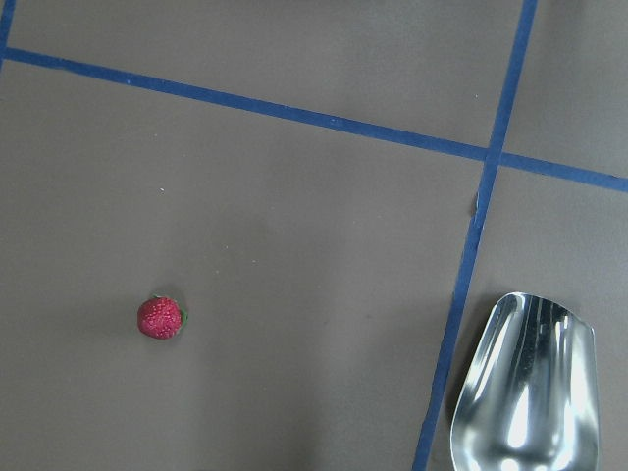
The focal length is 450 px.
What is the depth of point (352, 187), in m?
0.34
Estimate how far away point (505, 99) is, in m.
0.34
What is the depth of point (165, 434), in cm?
35.4
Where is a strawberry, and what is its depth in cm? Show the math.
Position in the image: (159, 318)
Edges: (139, 307), (180, 327)
Span in the image = √((180 − 139)² + (327 − 307)²) = 46 px
True span ≈ 3.3 cm
Depth = focal length × true span ÷ span in the image = 450 × 3.3 ÷ 46 = 32.3 cm
